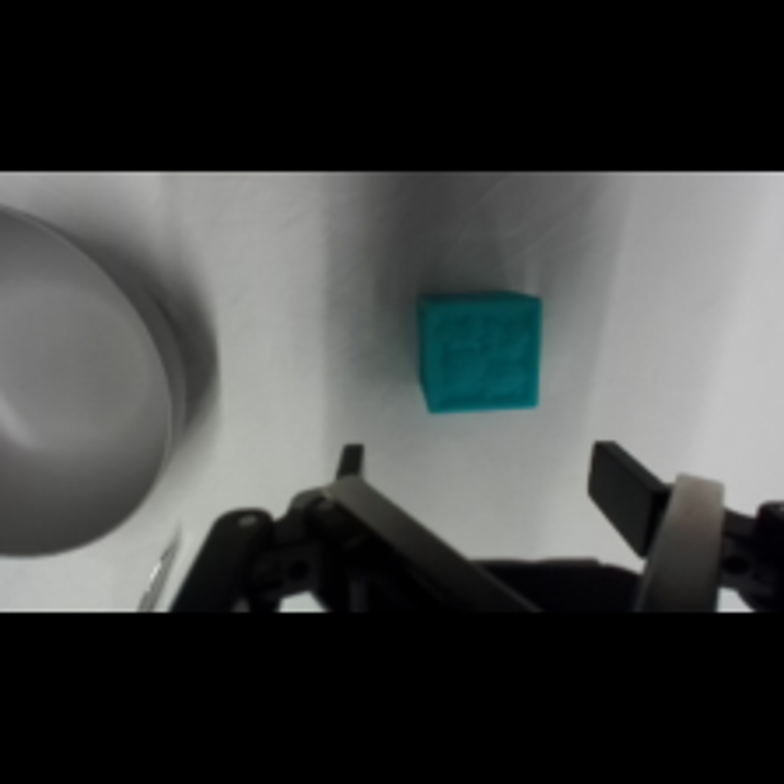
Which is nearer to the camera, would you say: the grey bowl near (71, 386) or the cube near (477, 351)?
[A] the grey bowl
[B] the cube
B
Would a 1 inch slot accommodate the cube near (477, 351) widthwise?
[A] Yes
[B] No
B
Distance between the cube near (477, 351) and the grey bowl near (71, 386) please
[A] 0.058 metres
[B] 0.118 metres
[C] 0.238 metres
C
